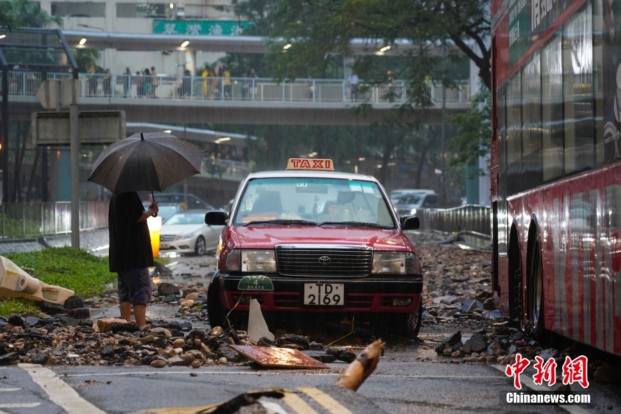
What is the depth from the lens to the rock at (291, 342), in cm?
1720.4
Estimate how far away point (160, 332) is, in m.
17.640
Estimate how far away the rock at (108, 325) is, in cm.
1848.1
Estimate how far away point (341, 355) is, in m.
16.424
